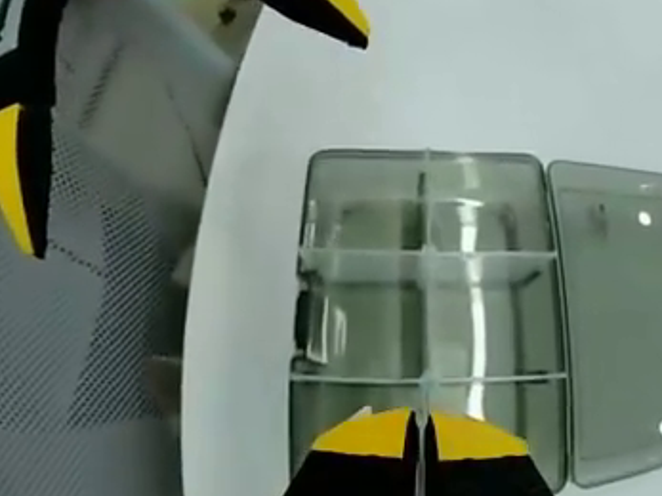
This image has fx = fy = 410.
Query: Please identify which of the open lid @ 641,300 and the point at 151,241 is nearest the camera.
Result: The open lid @ 641,300.
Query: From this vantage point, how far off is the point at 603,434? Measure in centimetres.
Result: 14.1 cm.
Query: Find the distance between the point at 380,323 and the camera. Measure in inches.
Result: 8.2 in.
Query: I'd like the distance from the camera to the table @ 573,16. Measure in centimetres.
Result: 26.5 cm.
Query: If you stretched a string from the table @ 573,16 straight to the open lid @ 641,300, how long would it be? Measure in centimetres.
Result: 26.3 cm.
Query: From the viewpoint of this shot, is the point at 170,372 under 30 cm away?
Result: Yes.
